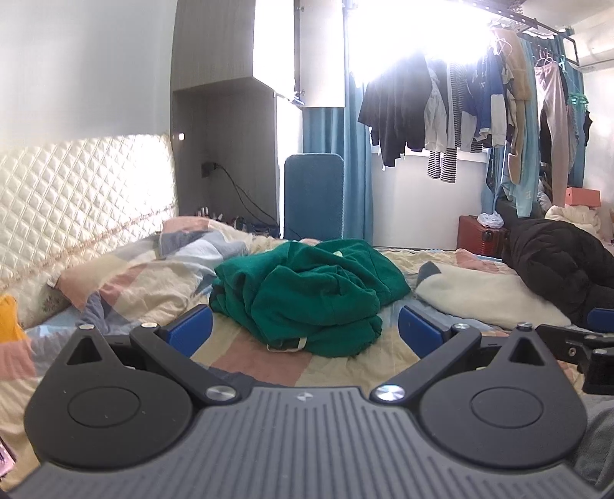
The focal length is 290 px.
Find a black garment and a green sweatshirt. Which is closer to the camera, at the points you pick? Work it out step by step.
Black garment: at (395, 99), depth ≈ 153.6 cm
Green sweatshirt: at (325, 293), depth ≈ 63.8 cm
Depths: 63.8 < 153.6
Answer: green sweatshirt
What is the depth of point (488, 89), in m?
1.343
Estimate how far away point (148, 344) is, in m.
0.081
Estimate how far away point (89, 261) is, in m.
0.840
